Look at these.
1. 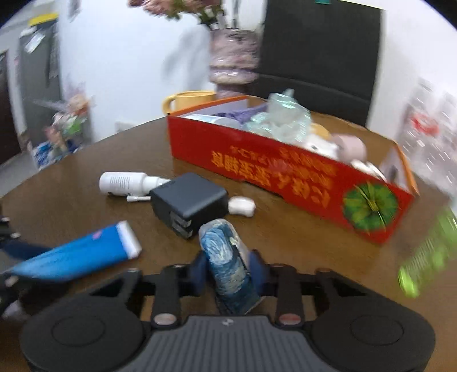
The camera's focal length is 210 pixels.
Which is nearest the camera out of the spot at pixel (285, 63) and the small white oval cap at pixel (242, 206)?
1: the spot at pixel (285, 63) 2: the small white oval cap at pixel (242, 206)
2
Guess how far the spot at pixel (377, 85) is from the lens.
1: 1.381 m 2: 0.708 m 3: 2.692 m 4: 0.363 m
4
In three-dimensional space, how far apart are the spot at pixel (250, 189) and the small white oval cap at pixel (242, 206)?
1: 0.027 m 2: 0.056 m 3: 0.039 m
2
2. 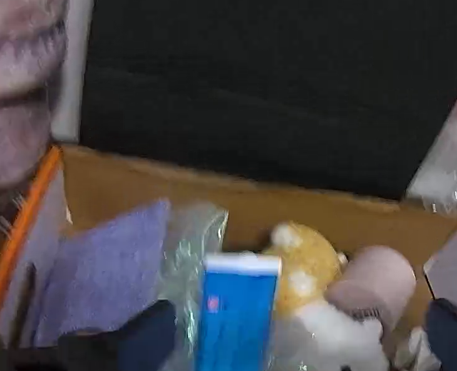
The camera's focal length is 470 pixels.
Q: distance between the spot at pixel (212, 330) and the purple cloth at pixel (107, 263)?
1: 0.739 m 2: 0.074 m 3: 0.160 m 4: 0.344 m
2
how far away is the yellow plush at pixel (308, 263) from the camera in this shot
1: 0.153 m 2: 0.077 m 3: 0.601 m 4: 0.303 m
4
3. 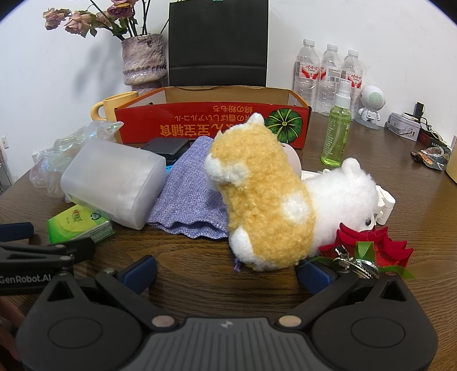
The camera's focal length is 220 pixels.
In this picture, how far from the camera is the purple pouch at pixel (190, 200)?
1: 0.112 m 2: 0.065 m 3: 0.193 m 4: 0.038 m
3
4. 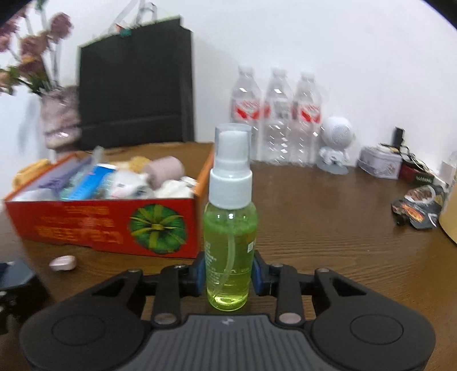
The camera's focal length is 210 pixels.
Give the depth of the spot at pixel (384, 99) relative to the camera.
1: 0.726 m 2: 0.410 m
2
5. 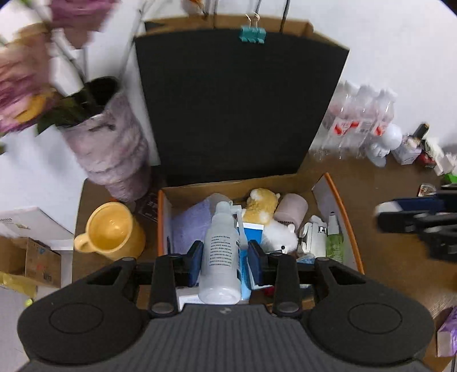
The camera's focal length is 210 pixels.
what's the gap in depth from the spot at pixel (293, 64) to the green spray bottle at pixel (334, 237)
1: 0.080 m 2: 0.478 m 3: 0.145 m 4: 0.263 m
3
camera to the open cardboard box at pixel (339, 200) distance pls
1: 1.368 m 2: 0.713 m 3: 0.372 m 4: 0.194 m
3
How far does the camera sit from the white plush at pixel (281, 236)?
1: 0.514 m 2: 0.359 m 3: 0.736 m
2
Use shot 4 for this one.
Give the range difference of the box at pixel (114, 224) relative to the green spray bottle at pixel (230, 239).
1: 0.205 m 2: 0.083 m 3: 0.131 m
2
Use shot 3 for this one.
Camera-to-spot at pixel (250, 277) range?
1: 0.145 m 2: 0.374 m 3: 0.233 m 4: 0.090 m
1
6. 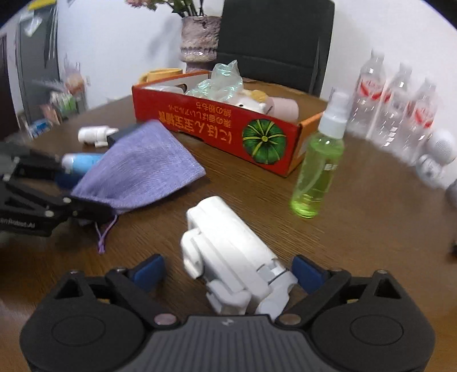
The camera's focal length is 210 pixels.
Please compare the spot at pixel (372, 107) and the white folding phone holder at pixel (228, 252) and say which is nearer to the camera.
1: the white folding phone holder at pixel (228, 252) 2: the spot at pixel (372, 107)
1
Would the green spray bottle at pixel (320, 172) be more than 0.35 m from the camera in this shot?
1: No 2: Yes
1
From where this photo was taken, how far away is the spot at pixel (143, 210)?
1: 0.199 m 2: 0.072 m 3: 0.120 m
1
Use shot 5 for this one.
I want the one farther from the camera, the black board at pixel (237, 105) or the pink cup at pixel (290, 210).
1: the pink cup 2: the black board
1
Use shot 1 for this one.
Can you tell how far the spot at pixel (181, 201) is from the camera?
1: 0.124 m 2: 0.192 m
2
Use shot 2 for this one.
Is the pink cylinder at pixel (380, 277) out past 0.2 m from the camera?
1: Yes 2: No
1
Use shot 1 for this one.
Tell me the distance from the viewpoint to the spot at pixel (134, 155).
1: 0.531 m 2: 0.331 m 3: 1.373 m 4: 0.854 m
2
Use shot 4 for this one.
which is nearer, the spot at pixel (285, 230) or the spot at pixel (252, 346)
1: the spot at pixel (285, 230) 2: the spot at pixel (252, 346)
2
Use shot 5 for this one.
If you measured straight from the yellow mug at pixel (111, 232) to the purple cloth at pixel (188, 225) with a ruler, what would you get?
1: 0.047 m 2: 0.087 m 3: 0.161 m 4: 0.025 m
3
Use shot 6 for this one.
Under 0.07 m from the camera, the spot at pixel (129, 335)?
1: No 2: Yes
2
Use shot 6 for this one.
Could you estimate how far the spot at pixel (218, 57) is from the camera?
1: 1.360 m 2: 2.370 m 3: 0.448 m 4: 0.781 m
3
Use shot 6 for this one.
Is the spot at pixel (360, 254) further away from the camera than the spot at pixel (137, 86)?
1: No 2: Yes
1
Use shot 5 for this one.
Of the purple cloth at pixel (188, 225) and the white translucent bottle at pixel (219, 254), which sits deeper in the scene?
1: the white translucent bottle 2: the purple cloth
2
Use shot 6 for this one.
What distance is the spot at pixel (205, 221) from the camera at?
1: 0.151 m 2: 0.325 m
1
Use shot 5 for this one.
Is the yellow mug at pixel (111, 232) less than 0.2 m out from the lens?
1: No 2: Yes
1
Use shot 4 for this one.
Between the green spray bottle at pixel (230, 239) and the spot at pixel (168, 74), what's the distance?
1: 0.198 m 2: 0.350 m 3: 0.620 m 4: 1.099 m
2
